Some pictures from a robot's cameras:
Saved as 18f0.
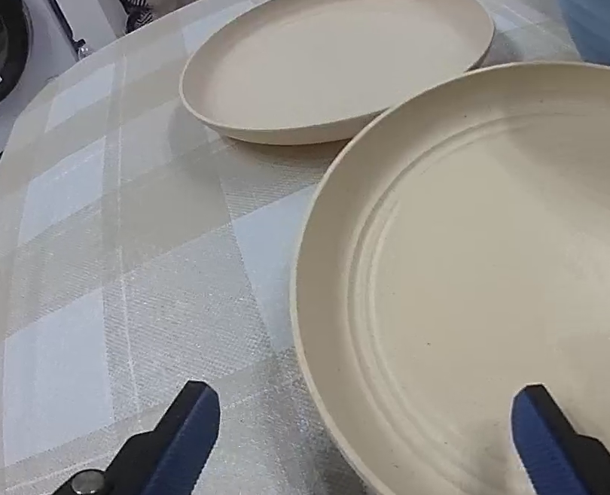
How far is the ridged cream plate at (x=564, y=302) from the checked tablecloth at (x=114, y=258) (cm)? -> 25.1 cm.
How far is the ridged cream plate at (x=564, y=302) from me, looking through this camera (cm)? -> 16.5 cm.
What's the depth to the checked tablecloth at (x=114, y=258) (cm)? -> 27.4 cm.
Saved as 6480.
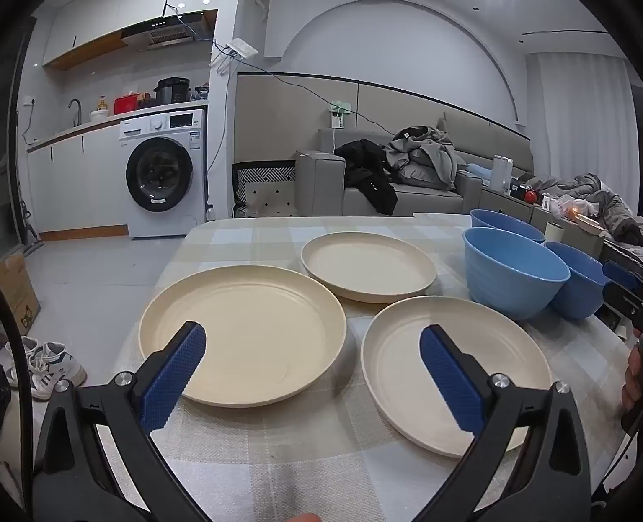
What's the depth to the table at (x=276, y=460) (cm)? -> 15.2 cm.
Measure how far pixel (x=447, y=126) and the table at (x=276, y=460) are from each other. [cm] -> 351.1 cm.
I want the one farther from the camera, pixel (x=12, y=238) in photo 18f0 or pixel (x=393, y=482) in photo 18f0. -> Pixel (x=12, y=238) in photo 18f0.
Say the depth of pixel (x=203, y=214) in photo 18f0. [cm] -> 27.4 cm.
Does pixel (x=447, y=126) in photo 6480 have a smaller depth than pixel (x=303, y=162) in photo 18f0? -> No.
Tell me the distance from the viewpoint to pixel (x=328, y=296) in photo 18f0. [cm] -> 17.8 cm.
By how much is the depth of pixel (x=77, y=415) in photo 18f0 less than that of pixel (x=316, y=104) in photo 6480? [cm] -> 194.9 cm.
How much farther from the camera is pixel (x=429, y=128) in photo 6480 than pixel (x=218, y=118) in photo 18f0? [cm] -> 194.9 cm.
